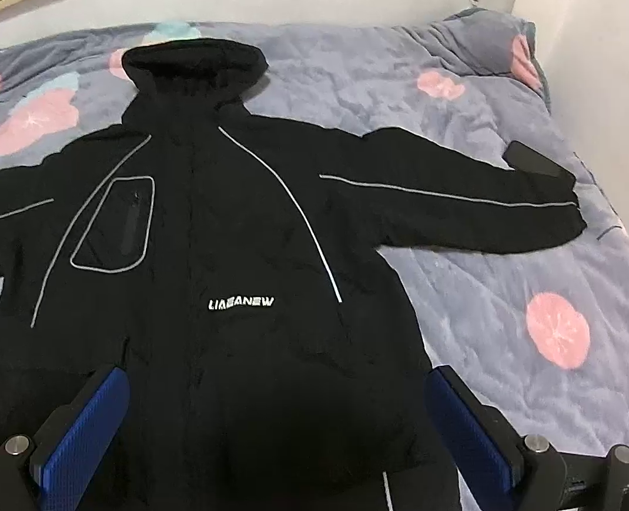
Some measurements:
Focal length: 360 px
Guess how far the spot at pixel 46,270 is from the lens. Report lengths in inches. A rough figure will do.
around 14 in
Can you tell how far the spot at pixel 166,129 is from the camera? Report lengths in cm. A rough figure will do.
around 52 cm
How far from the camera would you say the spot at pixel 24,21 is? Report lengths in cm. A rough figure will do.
around 58 cm
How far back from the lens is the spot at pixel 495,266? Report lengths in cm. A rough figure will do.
around 47 cm
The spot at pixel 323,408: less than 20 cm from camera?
no
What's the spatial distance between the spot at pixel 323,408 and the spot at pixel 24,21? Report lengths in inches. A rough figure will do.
around 45 in
